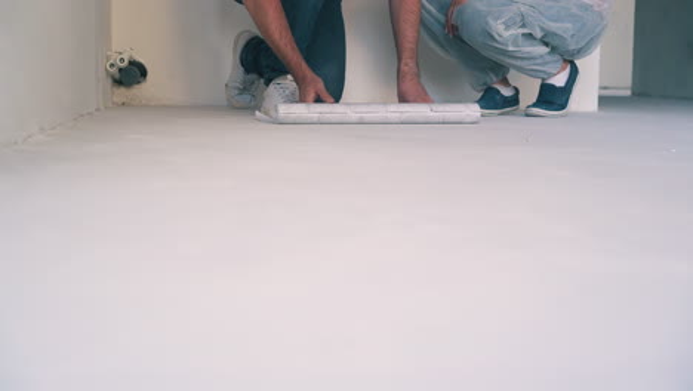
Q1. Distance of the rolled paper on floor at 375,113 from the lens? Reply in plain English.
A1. From the viewpoint of this photo, the rolled paper on floor at 375,113 is 147.5 inches away.

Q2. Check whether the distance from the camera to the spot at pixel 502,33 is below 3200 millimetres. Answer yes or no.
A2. No

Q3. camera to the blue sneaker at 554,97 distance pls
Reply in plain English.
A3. The depth of the blue sneaker at 554,97 is 165.8 inches.

